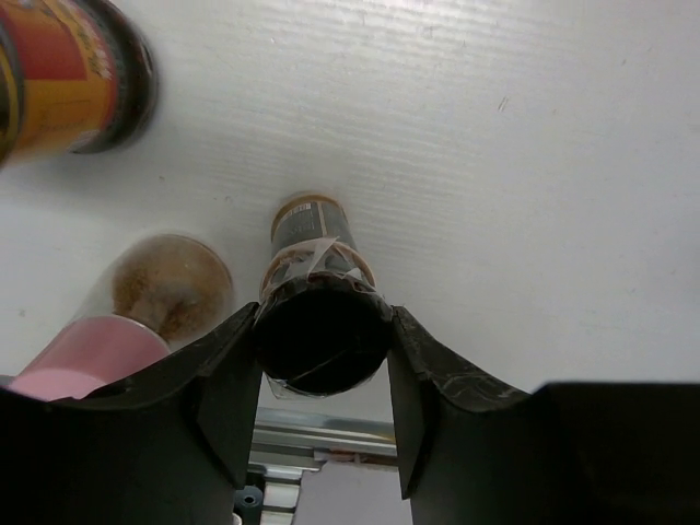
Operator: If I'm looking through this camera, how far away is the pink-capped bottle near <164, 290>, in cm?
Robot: Approx. 19.1 cm
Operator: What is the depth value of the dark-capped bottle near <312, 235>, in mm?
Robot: Approx. 171 mm
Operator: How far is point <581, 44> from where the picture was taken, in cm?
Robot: Approx. 19.6 cm
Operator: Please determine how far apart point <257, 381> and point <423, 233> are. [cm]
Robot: Approx. 13.2 cm
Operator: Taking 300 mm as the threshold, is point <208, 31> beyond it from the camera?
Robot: No
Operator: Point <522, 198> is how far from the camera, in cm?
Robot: Approx. 22.5 cm
